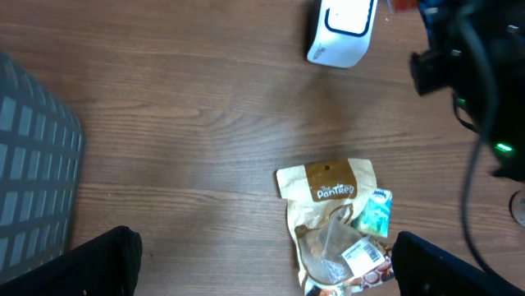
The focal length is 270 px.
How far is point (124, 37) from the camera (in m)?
0.41
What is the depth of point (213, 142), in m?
0.42
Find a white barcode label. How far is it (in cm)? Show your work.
Location: (363, 257)
Edge pixels: (348, 266), (375, 248)
Size in pixels = √((375 - 348)² + (266 - 248)²) = 32 px
Actual size ≈ 4.7 cm
Distance from the camera = focal length · actual size / size in pixels = 270 · 4.7 / 32 = 39.7 cm
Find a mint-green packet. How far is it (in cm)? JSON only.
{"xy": [371, 222], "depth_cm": 41.3}
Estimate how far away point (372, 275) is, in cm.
36.4
